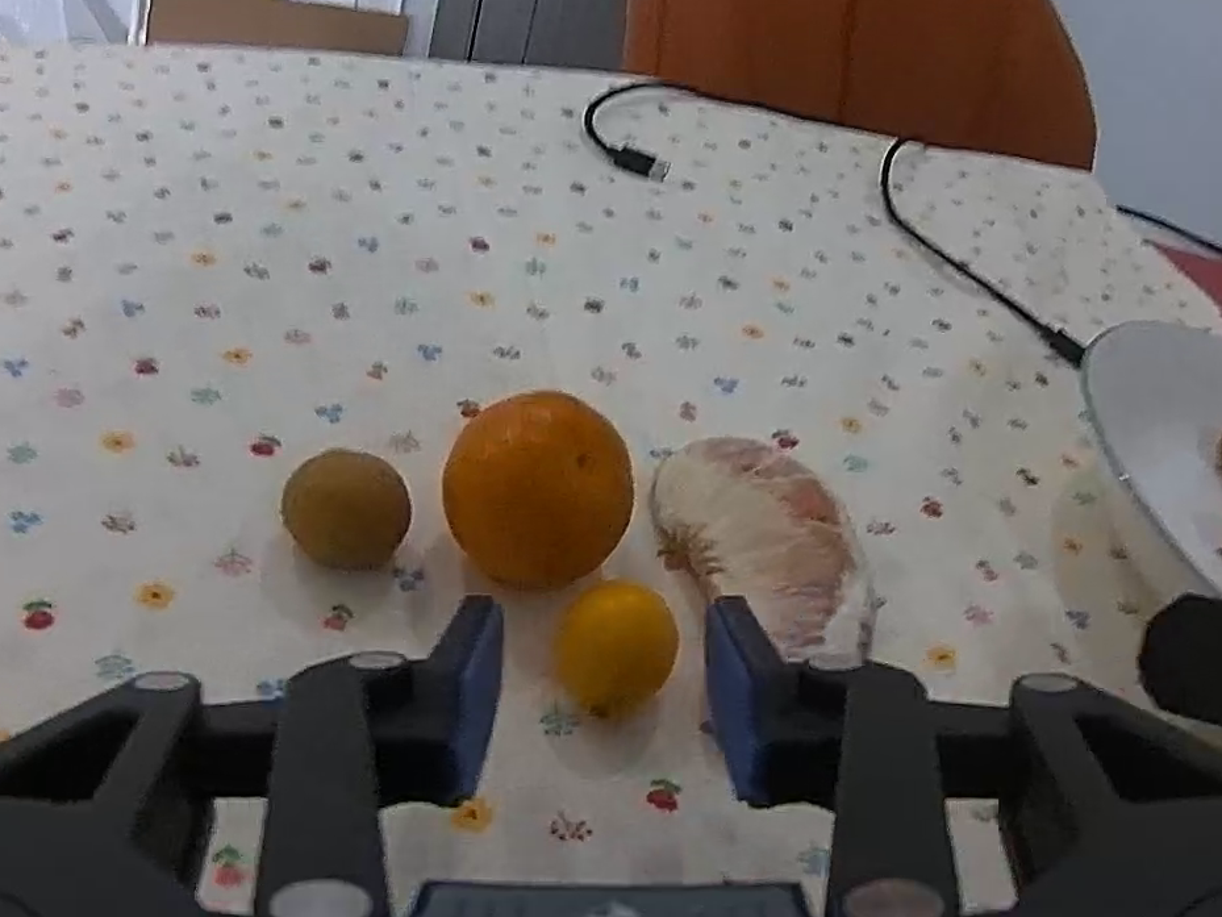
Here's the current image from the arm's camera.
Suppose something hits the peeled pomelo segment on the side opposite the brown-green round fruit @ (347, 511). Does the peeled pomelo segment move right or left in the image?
Left.
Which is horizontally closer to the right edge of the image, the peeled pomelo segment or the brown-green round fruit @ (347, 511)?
The peeled pomelo segment.
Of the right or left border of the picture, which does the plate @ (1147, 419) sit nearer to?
Right.
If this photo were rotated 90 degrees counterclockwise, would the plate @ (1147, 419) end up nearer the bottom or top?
Top.
